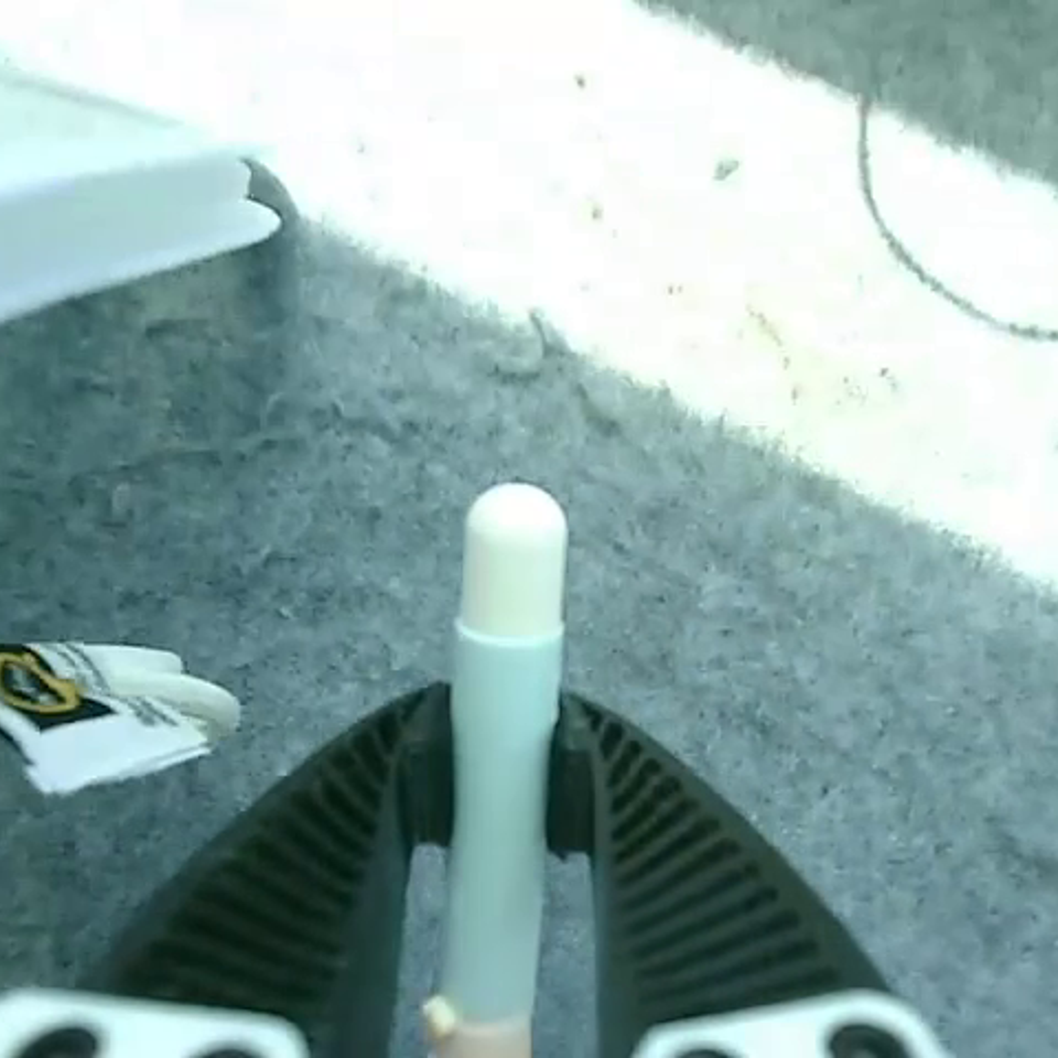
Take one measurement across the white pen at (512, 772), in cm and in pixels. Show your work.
Actual size ≈ 1.2 cm
Endpoints: (455, 768), (545, 775)
Size in the image = √((545 - 455)² + (775 - 768)²) = 90 px
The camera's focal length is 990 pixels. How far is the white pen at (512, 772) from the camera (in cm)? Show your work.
Depth = focal length · actual size / size in the image = 990 · 1.2 / 90 = 13.2 cm
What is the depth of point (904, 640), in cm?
22.0
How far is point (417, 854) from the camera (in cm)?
21.4
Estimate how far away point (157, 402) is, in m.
0.219
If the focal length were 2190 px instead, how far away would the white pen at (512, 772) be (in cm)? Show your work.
Depth = focal length · actual size / size in the image = 2190 · 1.2 / 90 = 29.2 cm
